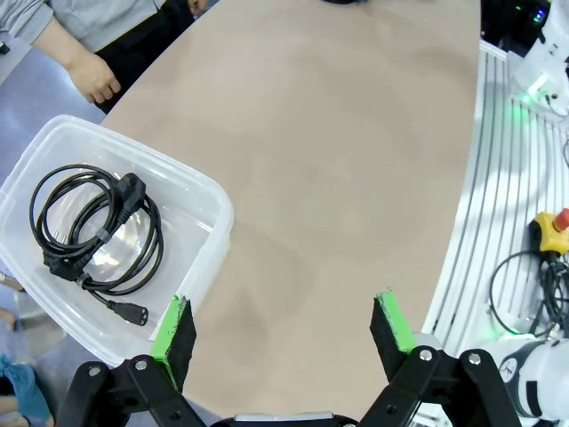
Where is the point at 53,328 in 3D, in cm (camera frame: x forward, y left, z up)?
(121.8, 112.0, -52.9)

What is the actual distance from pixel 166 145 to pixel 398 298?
1.311ft

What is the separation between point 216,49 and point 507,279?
71.9 cm

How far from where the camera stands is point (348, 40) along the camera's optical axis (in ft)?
1.809

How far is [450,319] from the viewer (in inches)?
19.75

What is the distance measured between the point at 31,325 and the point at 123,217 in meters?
1.482

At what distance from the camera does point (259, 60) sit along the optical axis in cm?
53.2

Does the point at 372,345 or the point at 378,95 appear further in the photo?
the point at 378,95

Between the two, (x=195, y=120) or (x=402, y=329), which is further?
(x=195, y=120)

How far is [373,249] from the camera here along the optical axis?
40.0cm

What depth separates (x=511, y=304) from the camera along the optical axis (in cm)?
49.7

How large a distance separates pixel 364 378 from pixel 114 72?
0.802m

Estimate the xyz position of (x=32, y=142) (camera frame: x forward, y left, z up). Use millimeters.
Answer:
(349, 358, 109)

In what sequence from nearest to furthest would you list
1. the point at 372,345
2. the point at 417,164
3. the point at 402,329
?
the point at 402,329, the point at 372,345, the point at 417,164

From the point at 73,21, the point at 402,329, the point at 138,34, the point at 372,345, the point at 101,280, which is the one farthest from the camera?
the point at 138,34

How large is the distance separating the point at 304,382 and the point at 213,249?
19.1 centimetres

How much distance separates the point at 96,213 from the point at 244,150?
0.238 meters

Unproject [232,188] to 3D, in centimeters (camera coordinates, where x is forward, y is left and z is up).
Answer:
(43.8, 7.1, 4.3)

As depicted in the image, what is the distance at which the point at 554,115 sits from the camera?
2.109 ft

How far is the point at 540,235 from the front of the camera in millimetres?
510

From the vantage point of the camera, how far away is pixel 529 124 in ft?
2.153

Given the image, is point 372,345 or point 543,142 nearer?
point 372,345

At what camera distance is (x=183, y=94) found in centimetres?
50.8
